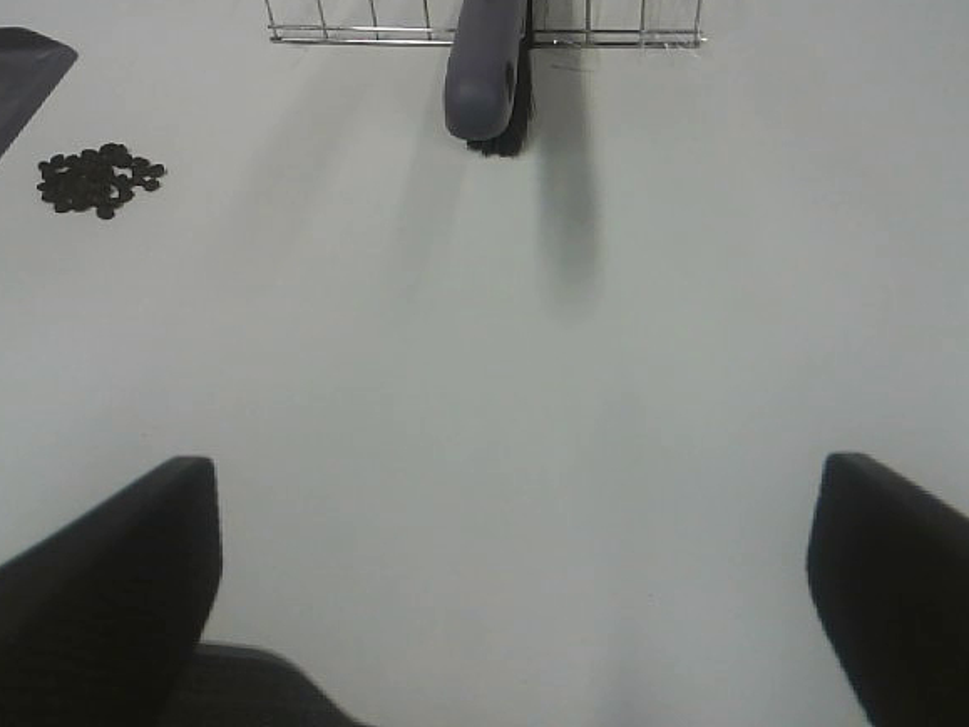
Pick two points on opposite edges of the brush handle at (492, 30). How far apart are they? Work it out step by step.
Physical span ≈ 2.7 cm
Opposite edges: (459, 22), (521, 37)
Span in the image = √((521 − 459)² + (37 − 22)²) = 64 px
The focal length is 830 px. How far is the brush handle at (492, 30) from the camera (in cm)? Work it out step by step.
Distance from the camera = focal length × physical span / span in the image = 830 × 2.7 / 64 = 35.0 cm
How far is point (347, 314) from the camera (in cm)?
43.7
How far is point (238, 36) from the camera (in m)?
0.596
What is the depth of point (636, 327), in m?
0.424
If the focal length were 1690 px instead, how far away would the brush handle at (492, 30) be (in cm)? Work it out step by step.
Distance from the camera = focal length × physical span / span in the image = 1690 × 2.7 / 64 = 71.3 cm
